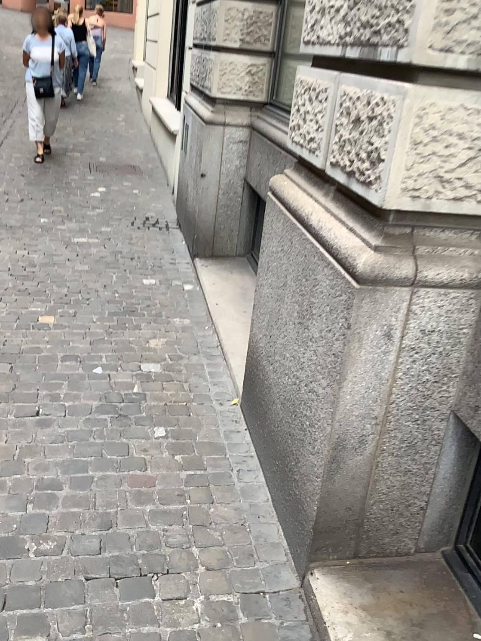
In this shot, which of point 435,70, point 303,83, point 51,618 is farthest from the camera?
point 303,83

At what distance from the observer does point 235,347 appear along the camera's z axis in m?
3.50

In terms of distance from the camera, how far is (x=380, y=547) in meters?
1.96

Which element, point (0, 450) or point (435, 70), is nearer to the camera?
point (435, 70)

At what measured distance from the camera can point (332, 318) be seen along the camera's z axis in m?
1.85

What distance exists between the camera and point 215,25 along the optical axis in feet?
14.9

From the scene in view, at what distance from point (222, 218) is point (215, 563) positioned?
312 cm

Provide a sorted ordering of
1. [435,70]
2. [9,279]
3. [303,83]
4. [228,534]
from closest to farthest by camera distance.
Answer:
[435,70], [228,534], [303,83], [9,279]

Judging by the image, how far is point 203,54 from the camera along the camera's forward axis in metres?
4.68

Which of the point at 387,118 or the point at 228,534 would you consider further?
the point at 228,534

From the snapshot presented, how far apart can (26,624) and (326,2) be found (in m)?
1.94

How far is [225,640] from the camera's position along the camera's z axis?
1733 mm

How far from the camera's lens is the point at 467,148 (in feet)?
5.15

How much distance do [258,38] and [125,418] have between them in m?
2.97

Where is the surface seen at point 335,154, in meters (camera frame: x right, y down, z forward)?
(0.28, -0.48, 2.02)

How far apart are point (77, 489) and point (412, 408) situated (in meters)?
1.14

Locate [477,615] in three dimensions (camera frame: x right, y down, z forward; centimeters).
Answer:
(61, 76, 178)

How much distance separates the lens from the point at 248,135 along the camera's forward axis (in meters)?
4.58

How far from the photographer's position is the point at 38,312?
3644mm

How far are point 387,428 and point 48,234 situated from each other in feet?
11.7

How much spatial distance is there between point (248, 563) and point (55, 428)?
3.24ft

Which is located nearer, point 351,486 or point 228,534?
point 351,486

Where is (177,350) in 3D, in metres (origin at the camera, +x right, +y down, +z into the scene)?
(-0.31, 0.15, 3.38)
